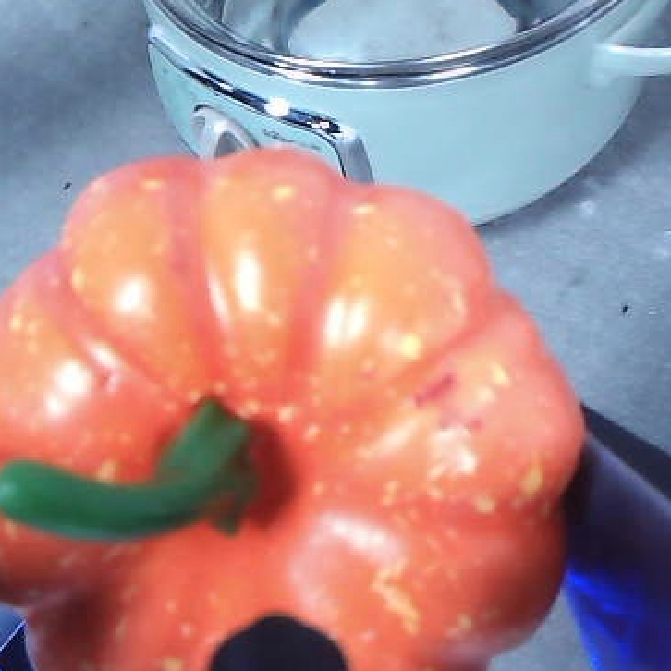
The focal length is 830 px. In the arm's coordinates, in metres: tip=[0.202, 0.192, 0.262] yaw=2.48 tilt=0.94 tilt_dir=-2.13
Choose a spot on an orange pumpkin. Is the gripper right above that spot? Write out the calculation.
Orange pumpkin: pixel (268, 420)
Spot straight below the gripper: (263, 402)
Offset right in the picture ≈ 0.006 m
Offset up in the picture ≈ -0.019 m
Picture right, in the arm's axes = (cos(yaw), sin(yaw)) = (cos(2.48), sin(2.48)) = (-0.789, 0.614)
Picture up, in the arm's axes = (-sin(yaw), cos(yaw)) = (-0.614, -0.789)
Move = offset right * picture right + offset up * picture up = 0.006 * (-0.789, 0.614) + (-0.019) * (-0.614, -0.789) = (0.007, 0.019) m
New position = tip + move = (0.202, 0.192) + (0.007, 0.019) = (0.209, 0.211) m
Distance to move = sqrt(0.007^2 + 0.019^2) = 0.02025 m
Lined up (within 0.02 m)? 0.02025 >= 0.02, so no
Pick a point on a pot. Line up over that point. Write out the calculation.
Pot: pixel (435, 78)
Spot straight below the gripper: (263, 402)
Offset right in the picture ≈ 0.049 m
Offset up in the picture ≈ 0.169 m
Picture right, in the arm's axes = (cos(yaw), sin(yaw)) = (cos(2.48), sin(2.48)) = (-0.789, 0.614)
Picture up, in the arm's axes = (-sin(yaw), cos(yaw)) = (-0.614, -0.789)
Move = offset right * picture right + offset up * picture up = 0.049 * (-0.789, 0.614) + 0.169 * (-0.614, -0.789) = (-0.142, -0.103) m
New position = tip + move = (0.202, 0.192) + (-0.142, -0.103) = (0.060, 0.089) m
Distance to move = sqrt((-0.142)^2 + (-0.103)^2) = 0.175 m
Already lined up (within 0.02 m)? 0.175 >= 0.02, so no
